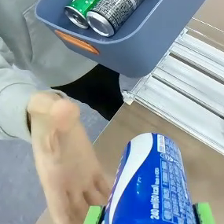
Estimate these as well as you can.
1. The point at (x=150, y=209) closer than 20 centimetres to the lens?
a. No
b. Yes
b
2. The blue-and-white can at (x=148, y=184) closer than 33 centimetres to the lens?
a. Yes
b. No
a
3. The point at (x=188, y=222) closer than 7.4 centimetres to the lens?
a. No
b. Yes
a
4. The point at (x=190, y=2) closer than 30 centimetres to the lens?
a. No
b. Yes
a
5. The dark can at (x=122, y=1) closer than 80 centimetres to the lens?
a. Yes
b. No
a
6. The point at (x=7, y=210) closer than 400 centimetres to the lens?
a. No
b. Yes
b
